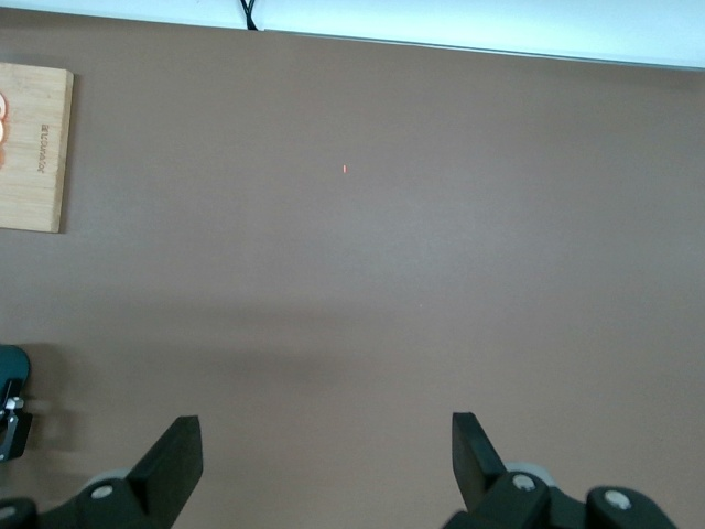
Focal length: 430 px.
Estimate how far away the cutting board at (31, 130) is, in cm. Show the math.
Real size ≈ 23.5 cm
Opposite edges: (23, 228), (37, 67)
Apparent size = √((37 − 23)² + (228 − 67)²) = 162 px
Distance = focal length × real size / apparent size = 430 × 23.5 / 162 = 62.4 cm
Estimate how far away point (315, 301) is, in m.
0.628
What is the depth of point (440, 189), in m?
0.627
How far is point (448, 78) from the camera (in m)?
0.627
